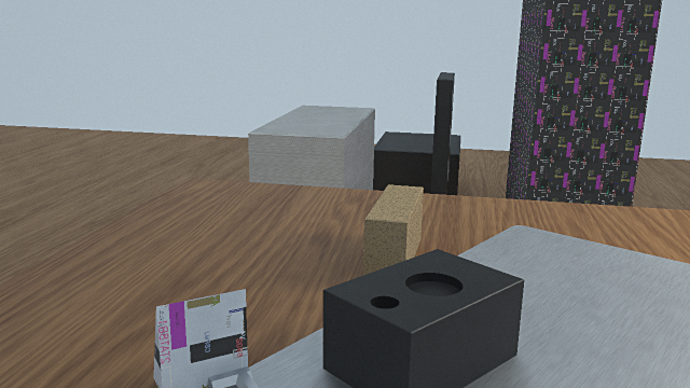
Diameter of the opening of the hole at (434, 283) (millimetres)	33 mm
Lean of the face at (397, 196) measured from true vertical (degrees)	90°
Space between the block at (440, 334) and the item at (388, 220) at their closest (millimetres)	54 mm
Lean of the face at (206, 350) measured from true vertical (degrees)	0°
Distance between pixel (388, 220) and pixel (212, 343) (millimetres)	176 mm
